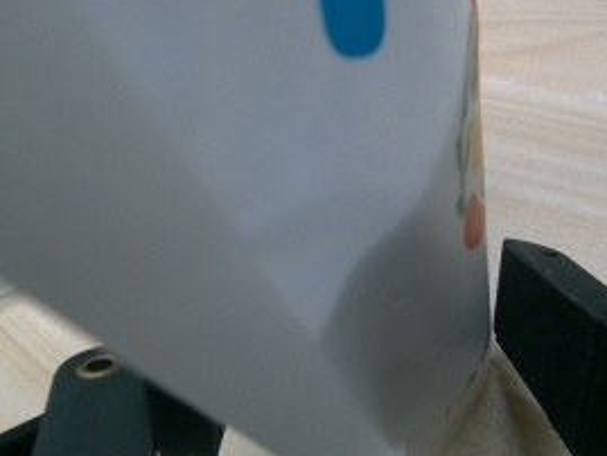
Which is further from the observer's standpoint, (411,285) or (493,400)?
(493,400)

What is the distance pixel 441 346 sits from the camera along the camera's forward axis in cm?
7.2

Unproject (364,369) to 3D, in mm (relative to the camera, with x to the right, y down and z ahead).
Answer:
(8, 17, 60)

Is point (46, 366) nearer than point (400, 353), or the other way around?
point (400, 353)

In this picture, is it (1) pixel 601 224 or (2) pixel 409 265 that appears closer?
(2) pixel 409 265

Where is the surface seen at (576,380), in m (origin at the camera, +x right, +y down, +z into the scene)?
(0.040, 0.022, 0.068)

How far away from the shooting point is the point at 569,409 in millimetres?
70

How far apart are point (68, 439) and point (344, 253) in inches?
1.46

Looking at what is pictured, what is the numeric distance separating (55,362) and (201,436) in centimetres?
9.8

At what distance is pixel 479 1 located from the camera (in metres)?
0.195

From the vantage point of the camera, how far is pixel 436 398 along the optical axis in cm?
7.6

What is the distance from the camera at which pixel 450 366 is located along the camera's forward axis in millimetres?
77

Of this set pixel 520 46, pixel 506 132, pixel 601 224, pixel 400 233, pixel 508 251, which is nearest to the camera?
pixel 400 233

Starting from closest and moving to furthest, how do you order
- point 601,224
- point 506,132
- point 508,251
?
1. point 508,251
2. point 601,224
3. point 506,132

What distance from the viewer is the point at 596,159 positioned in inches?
5.22

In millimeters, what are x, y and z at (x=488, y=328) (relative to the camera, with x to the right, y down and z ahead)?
(36, 19, 92)

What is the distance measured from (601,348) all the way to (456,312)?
20 millimetres

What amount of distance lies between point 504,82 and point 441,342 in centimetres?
12.2

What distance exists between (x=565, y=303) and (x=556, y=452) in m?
0.043

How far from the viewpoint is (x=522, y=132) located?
0.147 m

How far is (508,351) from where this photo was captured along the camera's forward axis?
0.293ft

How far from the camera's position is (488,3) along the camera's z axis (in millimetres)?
193

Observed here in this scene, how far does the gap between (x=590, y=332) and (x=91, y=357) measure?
0.070m
